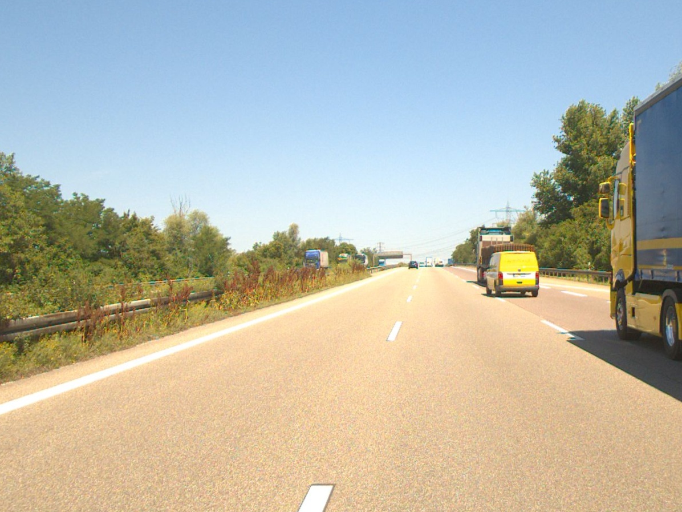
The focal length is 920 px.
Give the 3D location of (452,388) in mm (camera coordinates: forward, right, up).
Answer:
(10935, 1332, -1517)

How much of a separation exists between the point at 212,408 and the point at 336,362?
4510 mm

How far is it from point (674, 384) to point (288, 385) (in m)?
4.71

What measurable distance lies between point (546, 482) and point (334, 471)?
1525mm

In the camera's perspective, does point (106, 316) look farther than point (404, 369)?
Yes

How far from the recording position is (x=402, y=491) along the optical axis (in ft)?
19.8

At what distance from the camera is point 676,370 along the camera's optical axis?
12.1m

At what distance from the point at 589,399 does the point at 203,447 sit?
14.3ft

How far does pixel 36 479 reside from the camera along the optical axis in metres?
6.84

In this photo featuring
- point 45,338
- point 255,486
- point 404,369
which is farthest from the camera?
point 45,338

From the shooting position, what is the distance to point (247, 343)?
17.6 m

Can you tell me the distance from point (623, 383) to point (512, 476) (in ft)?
16.6

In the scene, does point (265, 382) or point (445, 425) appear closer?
point (445, 425)

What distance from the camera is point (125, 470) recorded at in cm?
690

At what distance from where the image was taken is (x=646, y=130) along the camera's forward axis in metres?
15.6

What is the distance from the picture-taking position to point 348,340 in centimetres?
1793

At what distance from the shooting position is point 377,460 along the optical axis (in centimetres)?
707

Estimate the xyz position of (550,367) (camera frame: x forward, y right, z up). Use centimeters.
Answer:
(1279, 296, -151)

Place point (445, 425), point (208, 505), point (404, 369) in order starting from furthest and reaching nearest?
point (404, 369), point (445, 425), point (208, 505)

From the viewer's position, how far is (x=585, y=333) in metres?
18.6

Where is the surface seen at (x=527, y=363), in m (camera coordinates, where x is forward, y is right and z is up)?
(13.44, 2.75, -1.52)

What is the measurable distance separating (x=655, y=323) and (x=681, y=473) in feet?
29.9
